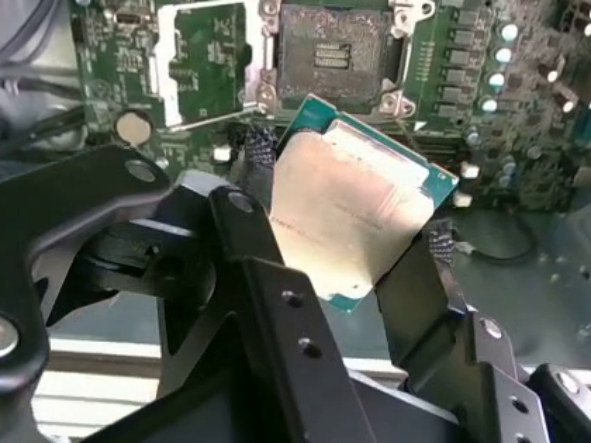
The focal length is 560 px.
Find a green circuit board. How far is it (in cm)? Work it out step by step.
Position in the image: (446, 79)
Endpoints: (79, 62), (590, 62)
Apparent span = 590 - 79 = 511 px
True span ≈ 28.4 cm
Depth = focal length * true span / apparent span = 560 * 28.4 / 511 = 31.1 cm
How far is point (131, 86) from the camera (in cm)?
32.1
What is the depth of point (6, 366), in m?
0.059
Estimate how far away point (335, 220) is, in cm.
14.6
